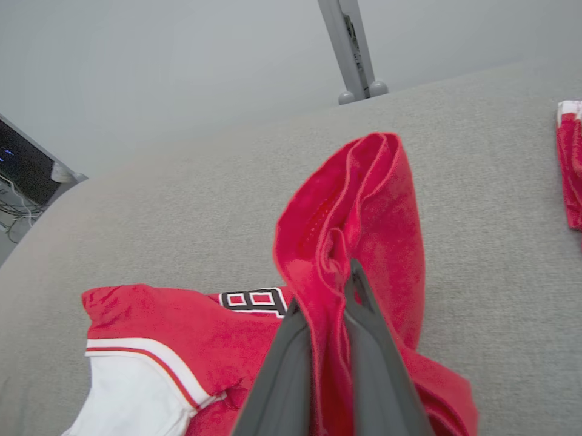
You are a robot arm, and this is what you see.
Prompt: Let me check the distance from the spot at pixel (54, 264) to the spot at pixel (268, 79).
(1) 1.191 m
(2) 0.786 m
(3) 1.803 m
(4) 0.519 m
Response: (4)

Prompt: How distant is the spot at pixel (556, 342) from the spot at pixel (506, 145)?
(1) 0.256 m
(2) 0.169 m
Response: (2)

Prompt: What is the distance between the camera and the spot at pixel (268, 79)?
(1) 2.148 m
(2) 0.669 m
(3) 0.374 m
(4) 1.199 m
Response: (2)

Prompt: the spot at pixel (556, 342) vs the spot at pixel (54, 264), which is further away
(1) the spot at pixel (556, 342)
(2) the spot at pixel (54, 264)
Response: (2)

